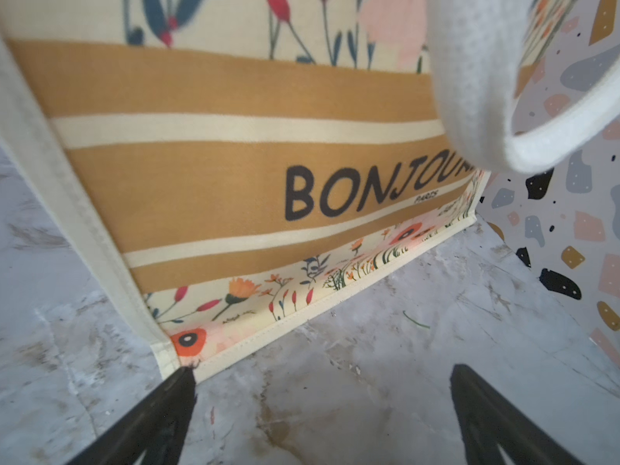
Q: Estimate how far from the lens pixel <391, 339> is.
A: The depth is 202 mm.
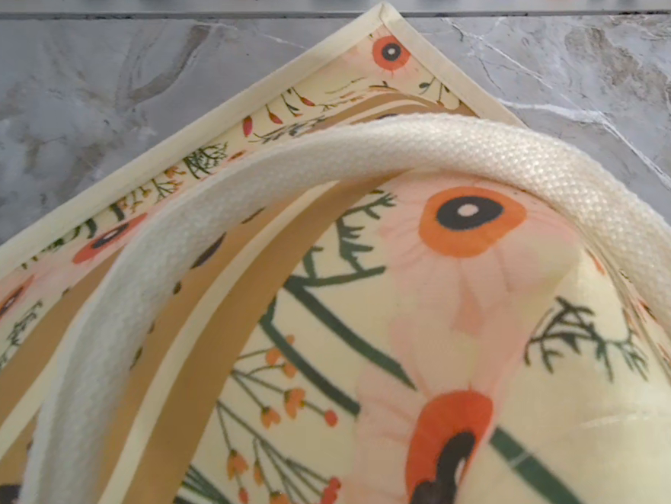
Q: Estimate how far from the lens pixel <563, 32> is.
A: The depth is 468 mm.
